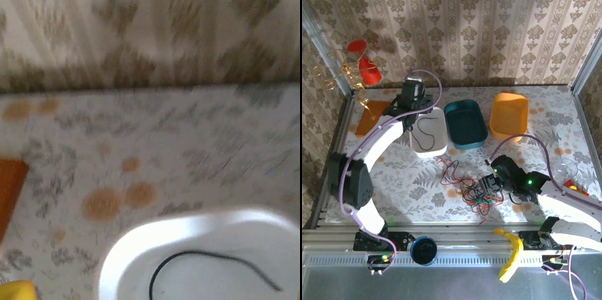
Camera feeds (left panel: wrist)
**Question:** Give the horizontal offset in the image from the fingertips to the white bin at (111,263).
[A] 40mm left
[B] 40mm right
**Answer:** [A] 40mm left

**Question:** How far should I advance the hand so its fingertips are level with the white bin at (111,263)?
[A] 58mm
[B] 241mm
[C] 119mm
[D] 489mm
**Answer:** [C] 119mm

